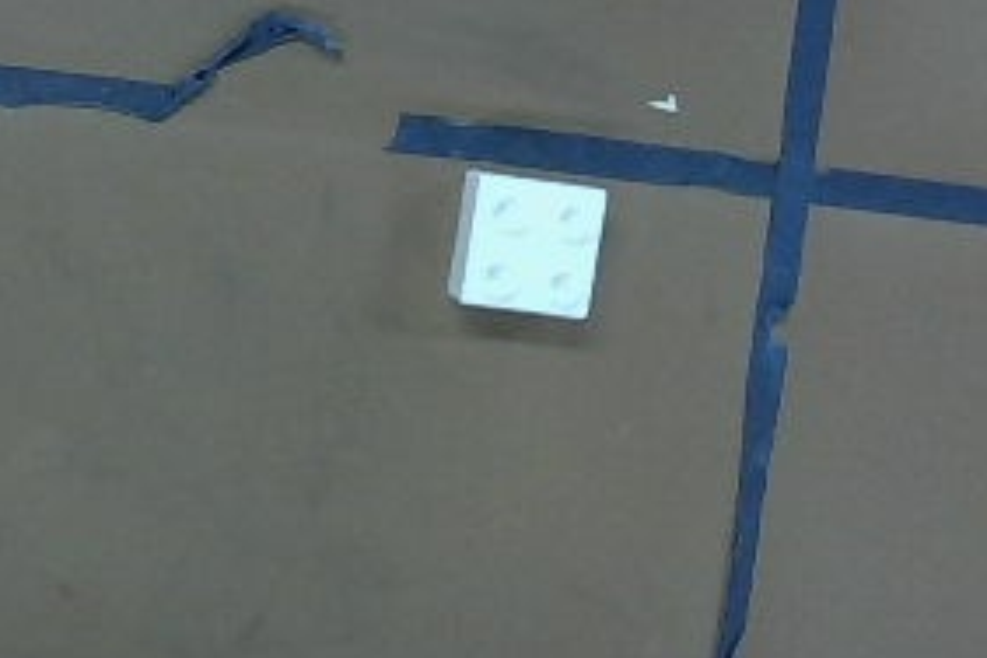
the block at [530, 232] depth estimate (mm): 394
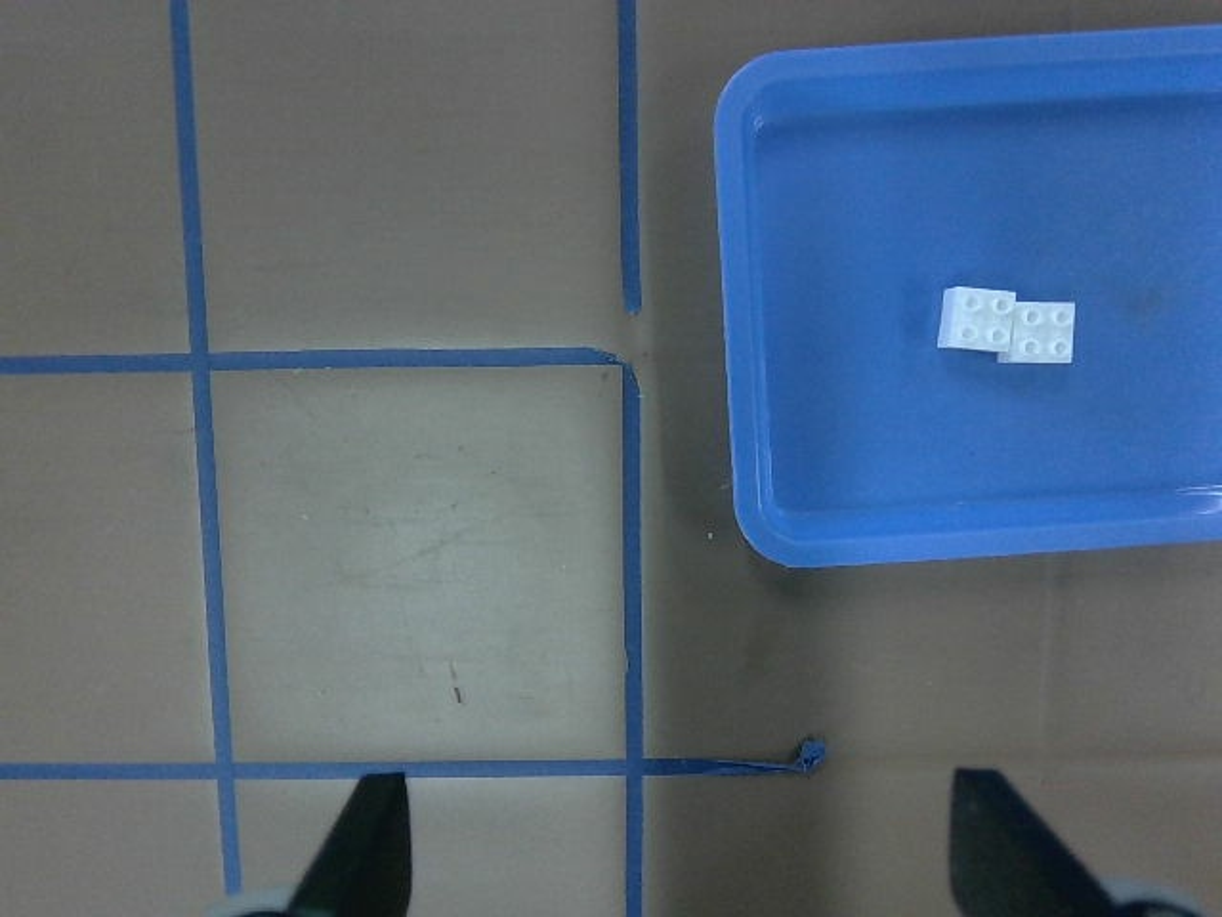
the tray at [1045, 167] depth estimate (mm): 481
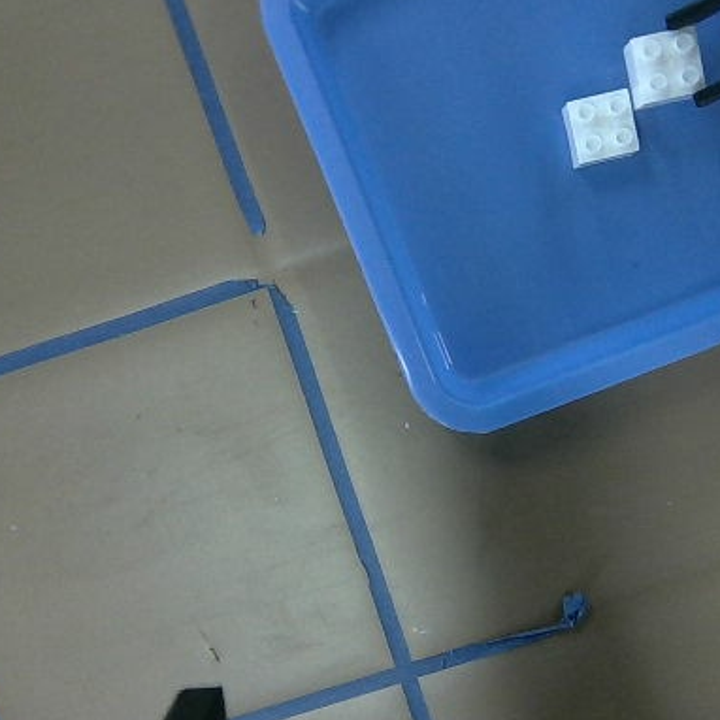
the block at [600, 123] depth estimate (mm): 451
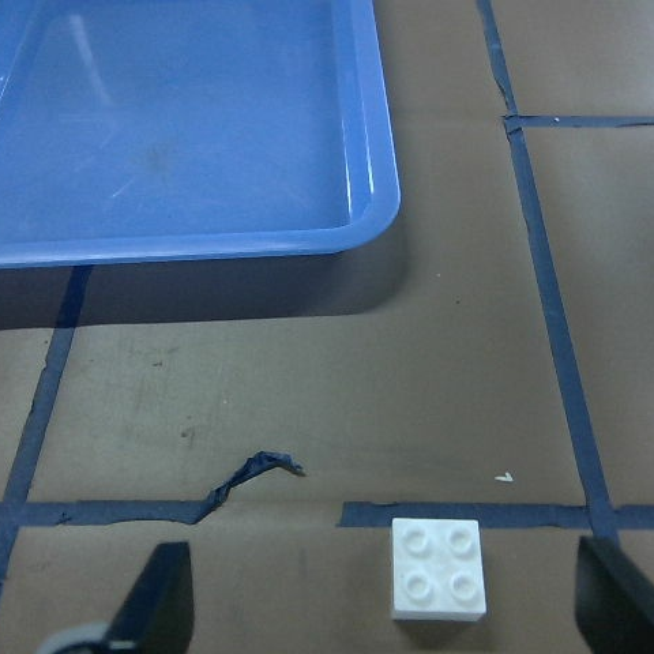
the tray at [87, 130] depth estimate (mm): 390
